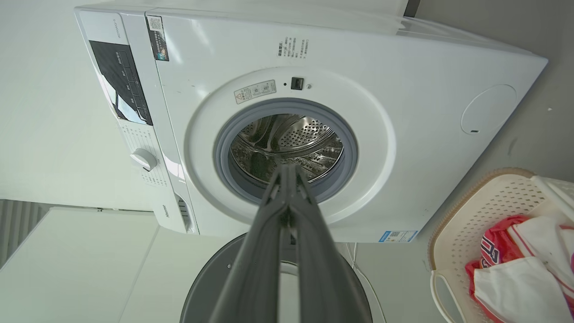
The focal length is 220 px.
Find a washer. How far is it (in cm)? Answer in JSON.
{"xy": [367, 95], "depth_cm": 42.2}
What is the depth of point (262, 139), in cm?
94.4
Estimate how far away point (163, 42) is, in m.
0.352
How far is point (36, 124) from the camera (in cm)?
108.7
